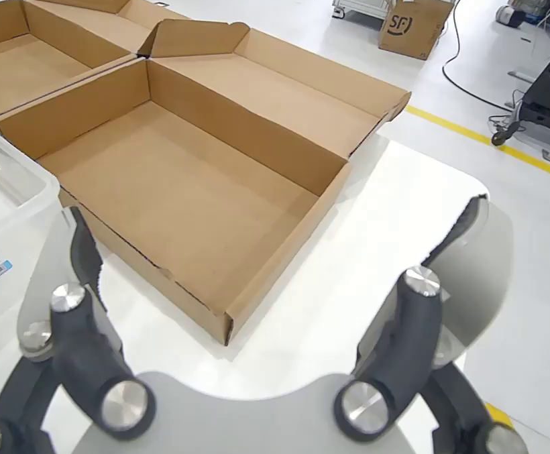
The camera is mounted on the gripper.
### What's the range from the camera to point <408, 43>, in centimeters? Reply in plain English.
About 208.2 centimeters from the camera.

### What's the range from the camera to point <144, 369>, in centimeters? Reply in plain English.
About 26.3 centimeters from the camera.

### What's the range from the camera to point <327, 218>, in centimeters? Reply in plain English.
About 38.0 centimeters from the camera.

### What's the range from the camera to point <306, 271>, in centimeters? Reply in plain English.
About 33.6 centimeters from the camera.

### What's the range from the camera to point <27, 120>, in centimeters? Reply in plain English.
About 32.7 centimeters from the camera.

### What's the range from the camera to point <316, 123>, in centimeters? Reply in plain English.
About 39.9 centimeters from the camera.

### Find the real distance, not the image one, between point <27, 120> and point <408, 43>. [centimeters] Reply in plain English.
Just about 242.8 centimeters.

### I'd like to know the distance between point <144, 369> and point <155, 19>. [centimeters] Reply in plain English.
About 67.8 centimeters apart.

